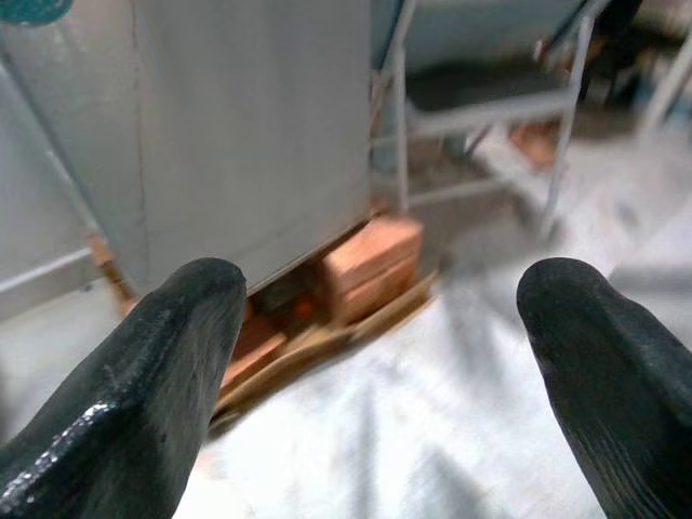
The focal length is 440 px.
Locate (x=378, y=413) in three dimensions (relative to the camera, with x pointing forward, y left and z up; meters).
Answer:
(0.813, -0.062, -0.299)

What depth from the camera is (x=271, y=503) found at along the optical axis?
0.714m

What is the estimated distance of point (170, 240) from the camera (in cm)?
56.9

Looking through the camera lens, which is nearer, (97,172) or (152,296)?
(152,296)

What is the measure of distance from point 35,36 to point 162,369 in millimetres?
433

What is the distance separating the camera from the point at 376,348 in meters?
0.901

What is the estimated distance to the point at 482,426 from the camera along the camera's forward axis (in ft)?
2.614

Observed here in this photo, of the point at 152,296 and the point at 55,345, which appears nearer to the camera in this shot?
the point at 152,296

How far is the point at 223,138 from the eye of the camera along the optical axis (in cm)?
53.9

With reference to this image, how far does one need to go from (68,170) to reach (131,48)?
0.455 feet

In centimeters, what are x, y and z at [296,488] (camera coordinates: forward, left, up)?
(72.9, 8.2, -39.5)

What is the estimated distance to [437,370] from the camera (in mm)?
869

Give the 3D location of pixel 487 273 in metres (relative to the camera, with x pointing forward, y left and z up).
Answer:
(1.033, -0.335, -0.048)

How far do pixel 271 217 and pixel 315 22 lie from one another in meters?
0.278

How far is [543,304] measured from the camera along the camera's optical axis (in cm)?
9.1

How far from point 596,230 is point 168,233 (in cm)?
104.6

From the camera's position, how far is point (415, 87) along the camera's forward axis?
86.6 centimetres

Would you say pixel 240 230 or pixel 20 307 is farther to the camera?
pixel 20 307

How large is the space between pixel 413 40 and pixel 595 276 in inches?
32.42

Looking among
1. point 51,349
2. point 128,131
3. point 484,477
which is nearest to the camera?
point 128,131

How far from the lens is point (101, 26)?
1.293 ft

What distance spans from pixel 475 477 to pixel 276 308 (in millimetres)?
505

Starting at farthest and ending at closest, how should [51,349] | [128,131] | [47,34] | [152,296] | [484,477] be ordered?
[51,349], [484,477], [128,131], [47,34], [152,296]
